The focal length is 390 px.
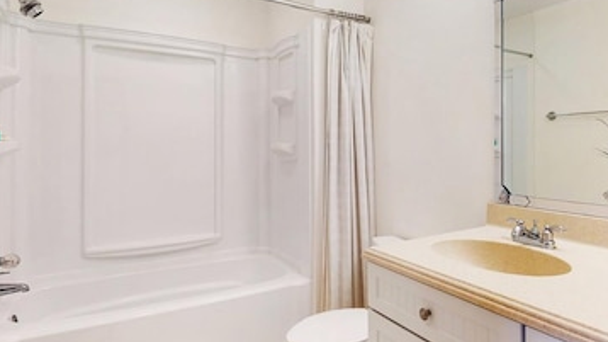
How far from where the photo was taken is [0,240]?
7.22 ft

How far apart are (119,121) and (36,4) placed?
3.01ft

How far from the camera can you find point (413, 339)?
1.12 meters

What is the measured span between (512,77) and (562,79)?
0.67 ft

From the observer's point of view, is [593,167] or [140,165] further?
[140,165]

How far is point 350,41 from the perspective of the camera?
2.19 m

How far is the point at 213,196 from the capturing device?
9.61ft

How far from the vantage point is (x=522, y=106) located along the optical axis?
4.62 ft

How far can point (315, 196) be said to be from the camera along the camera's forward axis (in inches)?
90.3

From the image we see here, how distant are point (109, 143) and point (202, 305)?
1221 millimetres

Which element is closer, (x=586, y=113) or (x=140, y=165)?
(x=586, y=113)

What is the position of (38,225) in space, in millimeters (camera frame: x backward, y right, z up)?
(-2549, -1477, -293)

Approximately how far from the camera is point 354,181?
2.22 m

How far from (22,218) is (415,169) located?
2182 millimetres

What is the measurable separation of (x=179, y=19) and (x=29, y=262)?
1.68 metres

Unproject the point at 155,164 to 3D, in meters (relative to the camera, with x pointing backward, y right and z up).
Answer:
(-2.78, -0.94, 0.06)

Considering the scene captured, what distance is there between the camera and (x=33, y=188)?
2.52 meters

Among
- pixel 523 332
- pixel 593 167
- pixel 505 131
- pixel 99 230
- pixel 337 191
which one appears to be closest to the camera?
pixel 523 332

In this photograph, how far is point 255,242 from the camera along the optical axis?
3052mm

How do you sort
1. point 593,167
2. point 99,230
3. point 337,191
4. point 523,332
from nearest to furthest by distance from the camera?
point 523,332, point 593,167, point 337,191, point 99,230

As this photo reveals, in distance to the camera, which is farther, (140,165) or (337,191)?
(140,165)

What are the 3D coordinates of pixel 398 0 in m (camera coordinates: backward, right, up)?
(-2.03, 0.53, 0.93)

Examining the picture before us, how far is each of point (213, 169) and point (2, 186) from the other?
1.10m
